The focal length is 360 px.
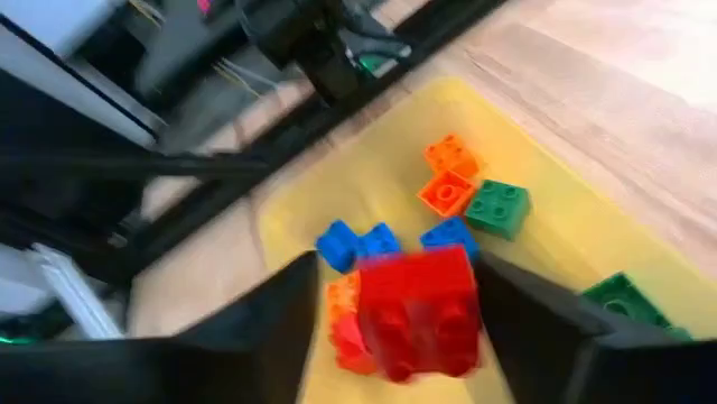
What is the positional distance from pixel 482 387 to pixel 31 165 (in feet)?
1.444

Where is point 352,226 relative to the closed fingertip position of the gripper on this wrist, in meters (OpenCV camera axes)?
(-0.023, 0.003, 0.226)

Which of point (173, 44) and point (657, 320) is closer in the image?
point (657, 320)

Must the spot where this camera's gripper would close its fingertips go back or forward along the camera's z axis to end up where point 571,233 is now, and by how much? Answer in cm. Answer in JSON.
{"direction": "forward", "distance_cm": 12.3}

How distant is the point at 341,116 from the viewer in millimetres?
423

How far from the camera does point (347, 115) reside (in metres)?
0.424

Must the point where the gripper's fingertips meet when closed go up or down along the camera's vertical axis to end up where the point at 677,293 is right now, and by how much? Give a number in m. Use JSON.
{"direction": "down", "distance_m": 0.029}

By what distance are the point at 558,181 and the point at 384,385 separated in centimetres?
18.5

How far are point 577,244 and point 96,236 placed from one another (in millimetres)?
509

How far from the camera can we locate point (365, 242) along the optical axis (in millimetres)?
288

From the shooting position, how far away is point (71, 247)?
40.9 centimetres

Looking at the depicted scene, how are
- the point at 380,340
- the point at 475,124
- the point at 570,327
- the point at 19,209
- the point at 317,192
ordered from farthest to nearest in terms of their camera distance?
the point at 19,209, the point at 317,192, the point at 475,124, the point at 380,340, the point at 570,327

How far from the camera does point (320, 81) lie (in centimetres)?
39.3

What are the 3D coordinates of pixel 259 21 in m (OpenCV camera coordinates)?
(-0.096, -0.163, 0.326)

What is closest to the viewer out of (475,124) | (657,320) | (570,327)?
(570,327)

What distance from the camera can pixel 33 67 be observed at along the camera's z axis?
2.404 m

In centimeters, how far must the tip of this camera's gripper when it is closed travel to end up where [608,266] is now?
16.8

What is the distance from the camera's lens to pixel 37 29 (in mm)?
2337

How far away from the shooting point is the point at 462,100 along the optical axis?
0.891 feet

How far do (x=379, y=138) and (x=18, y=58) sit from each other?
3185 millimetres

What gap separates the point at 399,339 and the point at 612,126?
9.92 inches

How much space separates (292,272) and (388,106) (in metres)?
0.345

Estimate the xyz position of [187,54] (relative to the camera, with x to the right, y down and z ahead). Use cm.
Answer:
(-35.9, -29.8, 72.7)

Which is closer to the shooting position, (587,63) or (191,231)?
(587,63)

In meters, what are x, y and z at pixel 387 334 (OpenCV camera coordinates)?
(0.005, 0.033, 0.092)

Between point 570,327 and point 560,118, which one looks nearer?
point 570,327

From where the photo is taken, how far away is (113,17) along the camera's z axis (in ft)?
8.097
